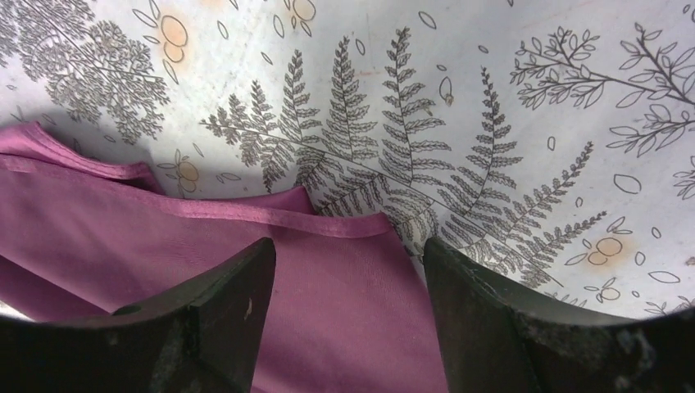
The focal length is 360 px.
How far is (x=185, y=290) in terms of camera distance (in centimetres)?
8.9

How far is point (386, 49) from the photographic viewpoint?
11.6 cm

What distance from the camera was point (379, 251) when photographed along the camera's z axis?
0.494 ft

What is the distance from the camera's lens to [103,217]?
17.2 centimetres

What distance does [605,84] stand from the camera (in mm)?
106

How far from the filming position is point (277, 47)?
0.12 metres

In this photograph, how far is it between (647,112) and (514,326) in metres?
0.09

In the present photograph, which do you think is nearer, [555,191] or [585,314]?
[585,314]

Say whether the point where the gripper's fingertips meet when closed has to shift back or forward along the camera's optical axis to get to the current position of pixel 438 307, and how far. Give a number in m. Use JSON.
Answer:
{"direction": "back", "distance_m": 0.025}

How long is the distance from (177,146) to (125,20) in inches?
1.99

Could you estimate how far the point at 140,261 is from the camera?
0.588ft

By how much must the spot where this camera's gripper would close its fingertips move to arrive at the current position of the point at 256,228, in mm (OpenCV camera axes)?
(-41, -6, 7)

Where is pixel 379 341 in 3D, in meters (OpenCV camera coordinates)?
(0.014, 0.066, 0.167)

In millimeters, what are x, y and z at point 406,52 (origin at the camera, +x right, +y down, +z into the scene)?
(18, -48, 115)

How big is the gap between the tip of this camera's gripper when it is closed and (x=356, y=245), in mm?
3

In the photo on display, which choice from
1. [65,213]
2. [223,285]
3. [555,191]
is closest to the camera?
[223,285]

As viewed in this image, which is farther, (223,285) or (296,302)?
(296,302)

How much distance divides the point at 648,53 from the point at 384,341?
14.5 cm

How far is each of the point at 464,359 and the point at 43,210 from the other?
8.15 inches

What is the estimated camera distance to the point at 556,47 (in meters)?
0.10

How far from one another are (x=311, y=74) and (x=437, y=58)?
4.3 centimetres

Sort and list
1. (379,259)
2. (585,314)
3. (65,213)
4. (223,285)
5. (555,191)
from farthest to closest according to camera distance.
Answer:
(65,213) > (379,259) > (555,191) > (223,285) > (585,314)

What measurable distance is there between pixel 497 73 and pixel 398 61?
0.103ft

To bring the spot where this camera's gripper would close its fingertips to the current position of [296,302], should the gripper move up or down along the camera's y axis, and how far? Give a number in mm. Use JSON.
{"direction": "down", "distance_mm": 29}

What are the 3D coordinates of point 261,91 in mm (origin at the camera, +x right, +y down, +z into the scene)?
(-34, -41, 134)

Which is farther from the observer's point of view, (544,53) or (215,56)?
(215,56)

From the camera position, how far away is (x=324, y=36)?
11.8cm
